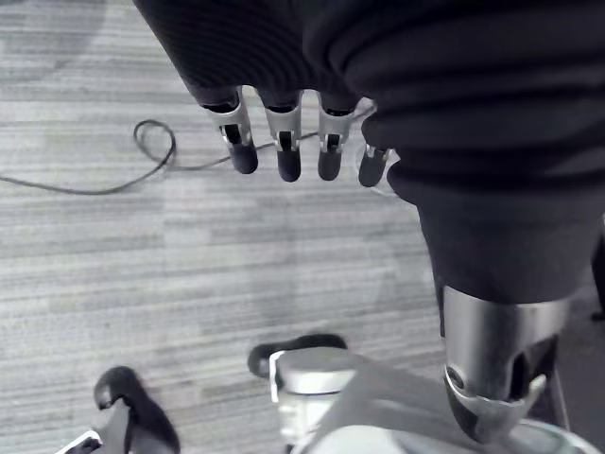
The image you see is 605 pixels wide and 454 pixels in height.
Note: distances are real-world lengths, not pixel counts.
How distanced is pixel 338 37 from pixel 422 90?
2.2cm

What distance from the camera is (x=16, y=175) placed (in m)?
0.540

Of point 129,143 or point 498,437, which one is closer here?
point 498,437

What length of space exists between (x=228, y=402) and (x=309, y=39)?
0.609 m

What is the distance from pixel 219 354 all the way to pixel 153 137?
1.535ft

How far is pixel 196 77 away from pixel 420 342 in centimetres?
67.1

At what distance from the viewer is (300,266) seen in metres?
0.613

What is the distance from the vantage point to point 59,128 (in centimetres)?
56.9

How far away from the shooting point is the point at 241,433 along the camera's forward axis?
0.525 metres

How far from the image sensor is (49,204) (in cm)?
54.3

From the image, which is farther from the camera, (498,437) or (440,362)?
(440,362)

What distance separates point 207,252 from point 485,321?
22.58 inches

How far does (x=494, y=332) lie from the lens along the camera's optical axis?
0.067 metres

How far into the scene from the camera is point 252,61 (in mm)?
81

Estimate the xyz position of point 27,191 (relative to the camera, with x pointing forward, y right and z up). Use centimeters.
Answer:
(53.9, -54.4, 8.5)

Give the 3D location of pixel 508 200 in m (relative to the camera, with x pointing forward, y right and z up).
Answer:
(0.052, 0.036, 0.006)

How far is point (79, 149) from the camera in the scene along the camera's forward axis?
22.45 inches

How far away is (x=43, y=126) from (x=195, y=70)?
0.713m

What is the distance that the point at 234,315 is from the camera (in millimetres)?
569

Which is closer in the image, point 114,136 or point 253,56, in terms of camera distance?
point 253,56

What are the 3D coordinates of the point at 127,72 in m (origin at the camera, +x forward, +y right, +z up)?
(0.615, -0.400, 0.355)
